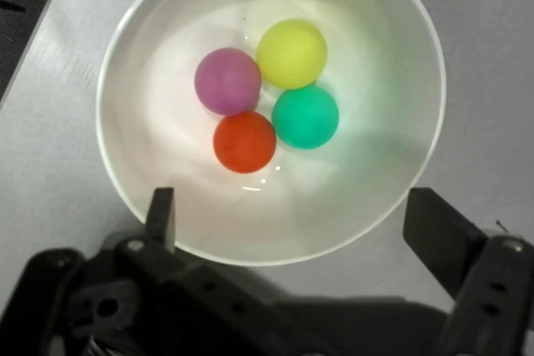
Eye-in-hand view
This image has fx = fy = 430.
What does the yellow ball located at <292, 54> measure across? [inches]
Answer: 1.7 inches.
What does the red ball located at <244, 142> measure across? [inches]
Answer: 1.6 inches.
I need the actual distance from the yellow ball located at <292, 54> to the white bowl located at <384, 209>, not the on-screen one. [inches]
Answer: 4.0 inches.
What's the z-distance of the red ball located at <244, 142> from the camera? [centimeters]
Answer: 27.9 centimeters.
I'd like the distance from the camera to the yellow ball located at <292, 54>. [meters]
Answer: 0.238 meters.
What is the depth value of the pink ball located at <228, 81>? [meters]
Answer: 0.257 meters.
